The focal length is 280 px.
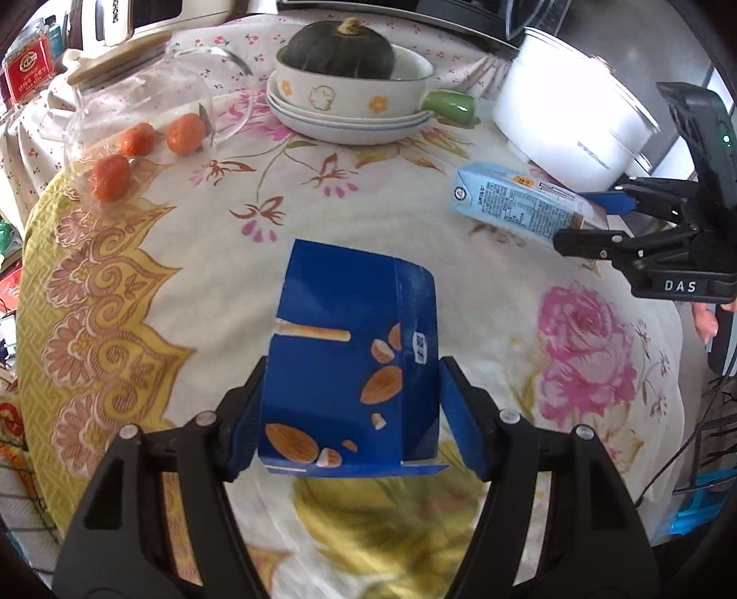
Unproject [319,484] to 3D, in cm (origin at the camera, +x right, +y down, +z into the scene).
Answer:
(-1.8, 9.5, 11.3)

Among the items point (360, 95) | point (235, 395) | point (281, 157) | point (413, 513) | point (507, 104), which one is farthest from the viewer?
point (507, 104)

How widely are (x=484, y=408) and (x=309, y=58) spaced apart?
247 mm

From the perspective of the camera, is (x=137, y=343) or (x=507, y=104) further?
(x=507, y=104)

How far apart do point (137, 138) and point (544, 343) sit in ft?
1.273

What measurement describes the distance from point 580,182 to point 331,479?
405mm

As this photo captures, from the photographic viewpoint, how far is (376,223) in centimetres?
19.7

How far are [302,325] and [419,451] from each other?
0.203 ft

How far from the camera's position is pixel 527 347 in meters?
0.170

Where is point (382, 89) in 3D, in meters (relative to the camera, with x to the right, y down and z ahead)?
(0.020, -0.152, 0.176)

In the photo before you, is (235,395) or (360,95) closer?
(235,395)

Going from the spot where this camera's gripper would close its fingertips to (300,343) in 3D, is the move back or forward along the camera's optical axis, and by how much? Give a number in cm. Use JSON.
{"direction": "back", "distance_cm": 3.5}

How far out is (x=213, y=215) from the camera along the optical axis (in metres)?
0.176

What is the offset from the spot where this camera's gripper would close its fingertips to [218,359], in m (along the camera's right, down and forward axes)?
(-0.073, 0.002, 0.004)

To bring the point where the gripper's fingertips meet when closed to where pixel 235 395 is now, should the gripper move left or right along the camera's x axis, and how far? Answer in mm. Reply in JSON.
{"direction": "left", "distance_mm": 39}

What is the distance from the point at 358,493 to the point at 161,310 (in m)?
0.148

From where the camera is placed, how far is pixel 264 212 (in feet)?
0.605

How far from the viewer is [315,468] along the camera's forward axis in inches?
3.11

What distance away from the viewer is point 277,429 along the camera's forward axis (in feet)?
0.260

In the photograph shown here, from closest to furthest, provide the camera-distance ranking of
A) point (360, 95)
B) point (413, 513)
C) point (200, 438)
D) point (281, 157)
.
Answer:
point (200, 438) → point (413, 513) → point (360, 95) → point (281, 157)

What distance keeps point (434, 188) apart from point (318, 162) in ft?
0.330

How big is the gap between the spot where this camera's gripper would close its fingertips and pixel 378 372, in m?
0.036

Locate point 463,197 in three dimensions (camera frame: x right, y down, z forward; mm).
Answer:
(77, -67, 187)

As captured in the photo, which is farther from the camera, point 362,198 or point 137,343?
point 362,198

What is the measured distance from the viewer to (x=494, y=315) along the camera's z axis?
177 mm

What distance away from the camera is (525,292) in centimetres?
19.0

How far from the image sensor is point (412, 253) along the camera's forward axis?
0.620 ft
